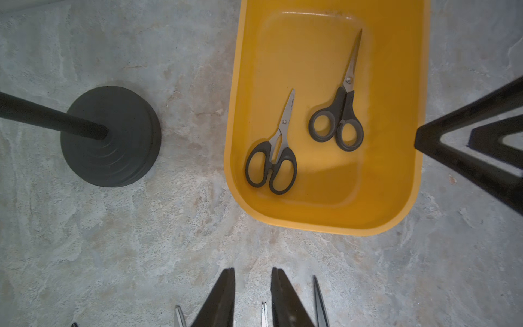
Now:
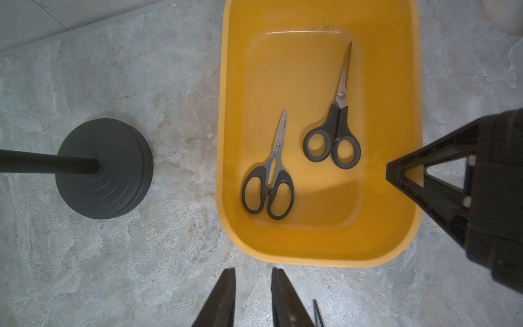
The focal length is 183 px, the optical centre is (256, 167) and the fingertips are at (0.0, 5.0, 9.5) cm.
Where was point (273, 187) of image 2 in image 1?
[276, 163]
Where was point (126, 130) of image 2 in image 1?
[136, 98]
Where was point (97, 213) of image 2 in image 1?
[102, 181]
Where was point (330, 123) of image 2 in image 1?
[336, 105]
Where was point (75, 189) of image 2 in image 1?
[81, 154]
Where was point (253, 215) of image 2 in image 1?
[255, 188]
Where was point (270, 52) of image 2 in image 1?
[283, 33]
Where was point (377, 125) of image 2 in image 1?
[383, 109]
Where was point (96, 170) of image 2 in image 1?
[103, 137]
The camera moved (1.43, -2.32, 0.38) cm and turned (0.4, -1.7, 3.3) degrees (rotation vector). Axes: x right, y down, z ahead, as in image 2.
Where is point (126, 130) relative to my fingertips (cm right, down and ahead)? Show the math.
Same point in image 1: (136, 98)
Lens distortion: small, but non-square pixels can throw off triangulation
Depth by eye ≈ 20.2 cm
Right of the camera ≈ -14.4 cm
Down from the camera ≈ -3.8 cm
From the fingertips = (right, down, depth) - fingertips = (-14.4, -3.8, 20.2) - (0.0, 5.0, 9.5) = (-14.4, -8.8, 10.7) cm
Between the fingers? no
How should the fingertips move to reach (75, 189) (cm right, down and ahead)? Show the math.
Same point in image 1: (81, 154)
Lens distortion: small, but non-square pixels can throw off triangulation
Depth by eye ≈ 20.2 cm
Right of the camera ≈ -20.1 cm
Down from the camera ≈ 2.3 cm
From the fingertips = (right, down, depth) - fingertips = (-20.1, 2.3, 20.2) - (0.0, 5.0, 9.5) = (-20.1, -2.7, 10.7) cm
Between the fingers? no
